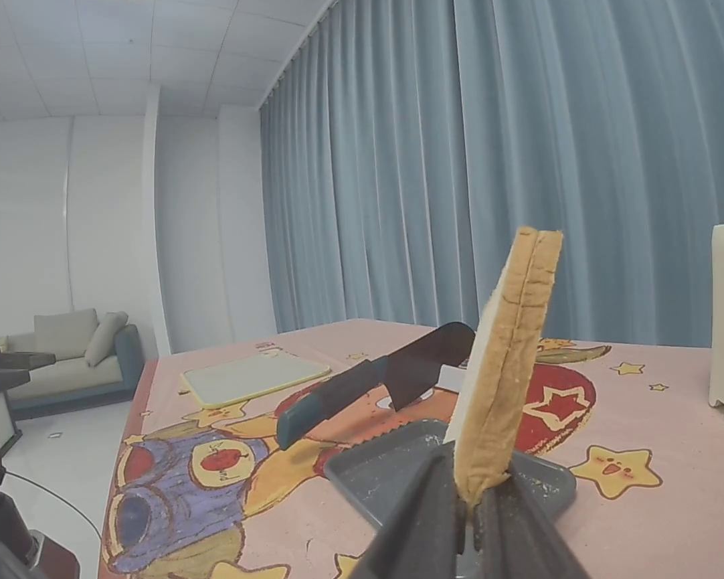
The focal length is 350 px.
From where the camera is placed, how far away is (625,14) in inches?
22.24

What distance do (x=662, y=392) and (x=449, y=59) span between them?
1356 mm

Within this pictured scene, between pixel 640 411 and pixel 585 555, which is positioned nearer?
pixel 585 555

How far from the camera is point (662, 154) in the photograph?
0.582 meters

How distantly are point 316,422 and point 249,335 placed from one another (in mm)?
3668

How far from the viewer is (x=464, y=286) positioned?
1249 millimetres

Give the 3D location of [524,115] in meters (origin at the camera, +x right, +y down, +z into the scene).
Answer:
(0.472, -0.543, 0.907)

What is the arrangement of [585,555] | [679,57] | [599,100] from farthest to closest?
1. [599,100]
2. [679,57]
3. [585,555]

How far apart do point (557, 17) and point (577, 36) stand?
97mm

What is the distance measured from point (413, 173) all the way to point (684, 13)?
1.156 metres

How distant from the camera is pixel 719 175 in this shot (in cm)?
46.9

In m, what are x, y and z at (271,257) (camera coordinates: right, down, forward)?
(-0.925, -0.316, 3.618)

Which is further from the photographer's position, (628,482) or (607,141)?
(607,141)

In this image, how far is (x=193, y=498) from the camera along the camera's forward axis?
243mm

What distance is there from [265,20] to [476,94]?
7.212 ft

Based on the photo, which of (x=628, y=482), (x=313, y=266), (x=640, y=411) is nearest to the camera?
(x=628, y=482)

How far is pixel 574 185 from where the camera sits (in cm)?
80.2

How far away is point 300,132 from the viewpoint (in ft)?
8.700

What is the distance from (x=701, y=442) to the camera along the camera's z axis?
0.152m

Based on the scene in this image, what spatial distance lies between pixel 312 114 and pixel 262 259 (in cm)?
174.8

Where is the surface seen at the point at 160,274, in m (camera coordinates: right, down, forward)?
(-1.995, -0.131, 3.386)

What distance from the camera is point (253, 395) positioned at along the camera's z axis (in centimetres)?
45.0

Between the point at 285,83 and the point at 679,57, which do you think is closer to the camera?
the point at 679,57
